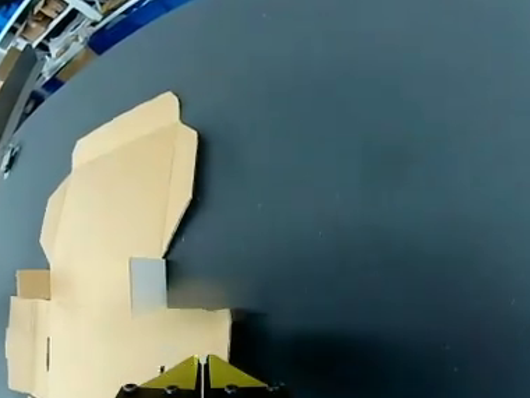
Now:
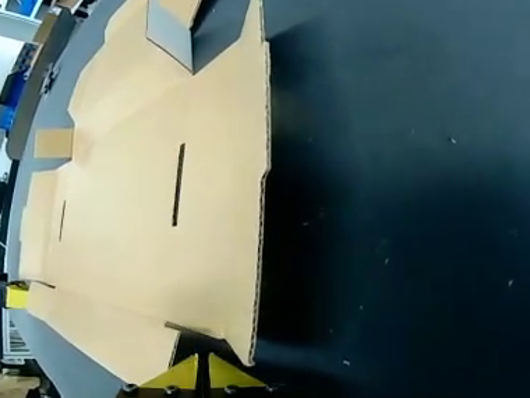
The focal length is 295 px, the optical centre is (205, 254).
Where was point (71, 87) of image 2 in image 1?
[38, 197]
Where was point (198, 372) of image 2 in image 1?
on the gripper
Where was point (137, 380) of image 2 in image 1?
out of view
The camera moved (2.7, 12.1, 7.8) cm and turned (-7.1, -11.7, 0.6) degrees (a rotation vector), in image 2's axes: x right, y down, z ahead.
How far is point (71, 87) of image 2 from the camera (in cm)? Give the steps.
In image 1: (38, 197)
Lens distortion: too large to triangulate
Estimated depth: about 38.2 cm
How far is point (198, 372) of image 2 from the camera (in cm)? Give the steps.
In image 1: it moves with the camera, so can't triangulate
Estimated depth: about 9.6 cm
